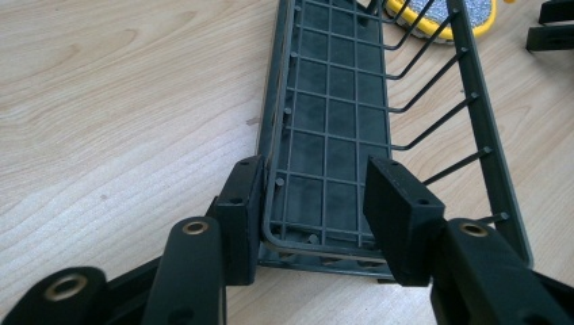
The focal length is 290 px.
Camera-to-point (282, 230) range?
[A] 13.7cm [B] 21.4cm

A

Depth difference? point (341, 114) vs. point (118, 239).
[A] 4.7cm [B] 10.9cm [C] 3.1cm [D] 7.2cm

C

Which is farther from the spot the photo was taken from, point (535, 174) or point (85, 107)?
[A] point (85, 107) [B] point (535, 174)

B

What's the distance to point (39, 64) from the camera position?
[A] 62.6cm [B] 19.9cm [C] 35.3cm [D] 111.2cm

B

Depth to point (136, 211), please.
[A] 11.9cm [B] 17.5cm [C] 25.7cm

B

Quick check: how far is point (136, 211) from point (118, 239)?

1.7cm

How far from point (39, 64) is point (341, 114)?
[A] 35.3cm [B] 20.9cm

B

